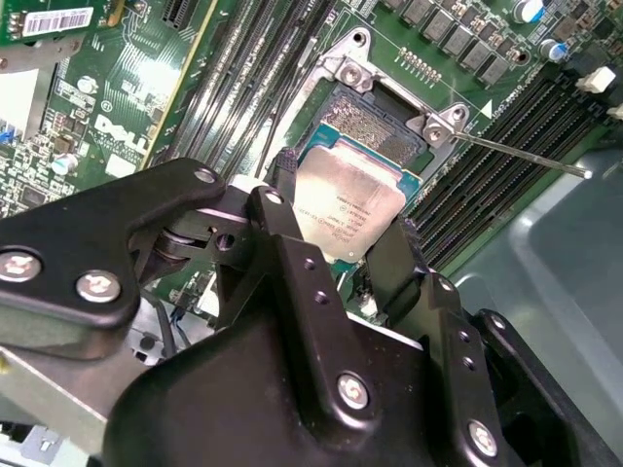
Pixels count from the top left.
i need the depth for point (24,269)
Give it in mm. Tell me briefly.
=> Relative to the camera, point (24,269) sits at a depth of 57mm.
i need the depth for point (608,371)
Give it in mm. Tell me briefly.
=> Relative to the camera, point (608,371) sits at a depth of 131mm.
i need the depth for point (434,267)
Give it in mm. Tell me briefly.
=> Relative to the camera, point (434,267) sits at a depth of 218mm.
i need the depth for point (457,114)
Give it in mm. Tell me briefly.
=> Relative to the camera, point (457,114) sits at a depth of 174mm.
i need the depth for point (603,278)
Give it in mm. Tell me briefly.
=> Relative to the camera, point (603,278) sits at a depth of 150mm.
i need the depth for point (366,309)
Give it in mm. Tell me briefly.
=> Relative to the camera, point (366,309) sits at a depth of 218mm.
